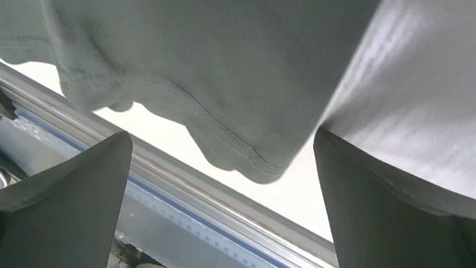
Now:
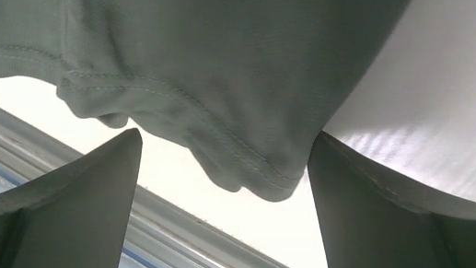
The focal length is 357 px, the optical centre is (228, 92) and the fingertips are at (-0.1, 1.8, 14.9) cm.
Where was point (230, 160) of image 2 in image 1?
[221, 147]
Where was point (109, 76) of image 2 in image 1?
[101, 76]
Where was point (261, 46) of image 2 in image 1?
[235, 47]
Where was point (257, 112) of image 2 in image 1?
[242, 105]
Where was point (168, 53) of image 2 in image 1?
[152, 50]
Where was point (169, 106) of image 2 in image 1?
[165, 95]
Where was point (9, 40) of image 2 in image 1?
[17, 33]
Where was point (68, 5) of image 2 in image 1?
[48, 23]
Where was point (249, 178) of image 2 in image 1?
[239, 163]
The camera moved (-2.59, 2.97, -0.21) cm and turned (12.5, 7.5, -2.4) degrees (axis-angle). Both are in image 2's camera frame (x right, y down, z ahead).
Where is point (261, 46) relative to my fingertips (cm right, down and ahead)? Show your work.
In image 1: (235, 47)
Lens distortion: small
With the camera's turn undone = (235, 47) rotated by (-12.5, -7.5, 2.4) degrees = (188, 125)
Shift in y = 125 - 46 = 79 px
Pixels from centre = 125 - 92 = 33 px
Depth = (focal length · move down - pixels from centre · move ahead) / shift = (357 · 2.97 - 33 · (-0.21)) / 79 = (1060.29 - (-6.93)) / 79 = 1067.22 / 79 = 13.5 cm
Right of the camera = (x - centre x) · depth / focal length = (261 - 228) · 13.5 / 357 = 1.2 cm
Down from the camera = (y - centre y) · depth / focal length = (46 - 92) · 13.5 / 357 = -1.7 cm
From the fingertips = (right, down, depth) - fingertips = (1.2, -1.7, 13.5) - (-0.1, 1.8, 14.9) = (1.3, -3.5, -1.4) cm
Would closing now pinch that exact spot? no
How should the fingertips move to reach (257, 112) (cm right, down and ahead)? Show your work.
In image 1: (242, 105)
Lens distortion: small
With the camera's turn undone = (242, 105) rotated by (-12.5, -7.5, 2.4) degrees = (192, 185)
Shift in y = 185 - 112 = 73 px
Pixels from centre = 185 - 92 = 93 px
Depth = (focal length · move down - pixels from centre · move ahead) / shift = (357 · 2.97 - 93 · (-0.21)) / 73 = (1060.29 - (-19.53)) / 73 = 1079.82 / 73 = 14.8 cm
Right of the camera = (x - centre x) · depth / focal length = (257 - 228) · 14.8 / 357 = 1.2 cm
Down from the camera = (y - centre y) · depth / focal length = (112 - 92) · 14.8 / 357 = 0.8 cm
From the fingertips = (right, down, depth) - fingertips = (1.2, 0.8, 14.8) - (-0.1, 1.8, 14.9) = (1.3, -1.0, -0.1) cm
Would closing now pinch that exact spot? maybe
